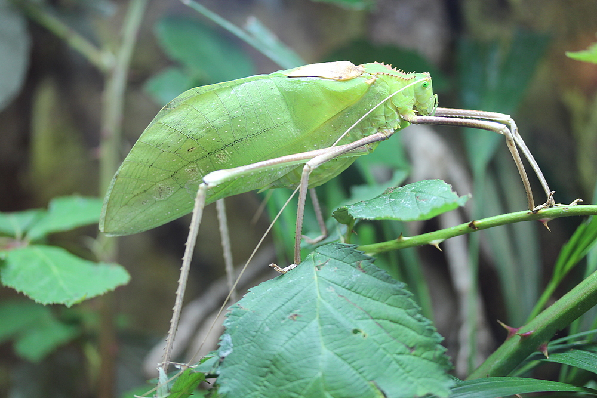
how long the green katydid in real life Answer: Probably 115 mm.
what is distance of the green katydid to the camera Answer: It's 131 mm away.
